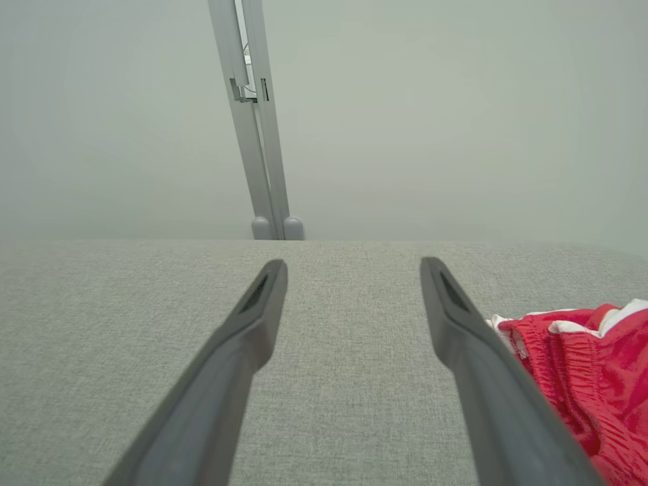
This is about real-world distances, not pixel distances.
What is the Euclidean distance between the point at (337, 87) and the point at (387, 49)? Tell me briefly.
Answer: Around 9.4cm, point to point.
What is the Euclidean distance between the point at (433, 437) and the point at (412, 296)? Tell me briefly.
Answer: Around 12.4cm, point to point.
What is the Euclidean distance between the point at (352, 102) and the point at (227, 350)? Tell me briefly.
Answer: Around 54.3cm, point to point.
Given 100cm, is the point at (387, 49) nearer the camera than that?
Answer: yep
For the point at (352, 102) and the point at (227, 350), whose distance to the camera is larger? Tell me briefly.
Answer: My answer is the point at (352, 102).
Please determine whether the point at (337, 87) is closer to the camera than the point at (433, 437).
Answer: nope
